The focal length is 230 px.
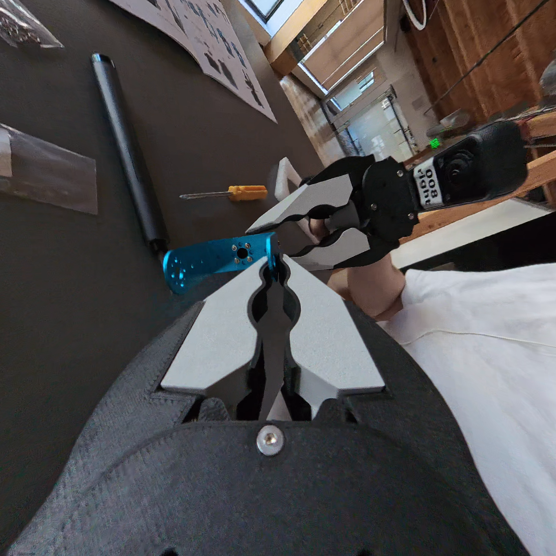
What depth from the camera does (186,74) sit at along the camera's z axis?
285 mm

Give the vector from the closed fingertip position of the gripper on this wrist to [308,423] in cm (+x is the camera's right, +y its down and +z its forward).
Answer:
(0.8, 4.8, -10.0)

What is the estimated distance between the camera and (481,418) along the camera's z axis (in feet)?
0.639

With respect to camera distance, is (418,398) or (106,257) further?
(106,257)

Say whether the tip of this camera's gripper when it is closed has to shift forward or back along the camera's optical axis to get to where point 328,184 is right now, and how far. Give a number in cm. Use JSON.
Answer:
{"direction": "forward", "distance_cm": 4.6}

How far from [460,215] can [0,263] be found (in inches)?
108.71

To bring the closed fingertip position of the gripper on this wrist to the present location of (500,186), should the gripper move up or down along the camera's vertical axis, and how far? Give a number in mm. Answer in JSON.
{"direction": "up", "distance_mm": 41}

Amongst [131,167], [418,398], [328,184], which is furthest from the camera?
[328,184]

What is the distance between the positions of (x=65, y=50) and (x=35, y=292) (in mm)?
186

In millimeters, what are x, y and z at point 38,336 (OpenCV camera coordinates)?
(-107, 26, 104)

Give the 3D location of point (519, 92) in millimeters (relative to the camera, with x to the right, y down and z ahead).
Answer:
(3891, -2995, 3761)

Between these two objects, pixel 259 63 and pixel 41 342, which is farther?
pixel 259 63

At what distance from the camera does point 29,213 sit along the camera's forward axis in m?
0.118

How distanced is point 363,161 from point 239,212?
5.39 inches

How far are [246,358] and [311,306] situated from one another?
0.033 m

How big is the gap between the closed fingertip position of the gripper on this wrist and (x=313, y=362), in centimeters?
9.2

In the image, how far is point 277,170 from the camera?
0.404 meters

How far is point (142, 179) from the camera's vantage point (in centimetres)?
16.2

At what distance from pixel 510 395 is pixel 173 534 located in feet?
0.892

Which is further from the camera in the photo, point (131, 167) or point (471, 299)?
point (471, 299)

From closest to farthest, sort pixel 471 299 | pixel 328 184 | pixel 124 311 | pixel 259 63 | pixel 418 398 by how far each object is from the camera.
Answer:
pixel 418 398 → pixel 124 311 → pixel 328 184 → pixel 471 299 → pixel 259 63

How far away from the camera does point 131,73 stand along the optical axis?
0.696 feet

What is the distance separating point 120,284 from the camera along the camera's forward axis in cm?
13.9

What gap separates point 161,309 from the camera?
15.3 cm

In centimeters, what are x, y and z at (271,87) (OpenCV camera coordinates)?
(-1.6, -47.0, 57.5)

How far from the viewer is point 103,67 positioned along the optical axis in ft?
0.566

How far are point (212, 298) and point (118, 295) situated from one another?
3.00 inches
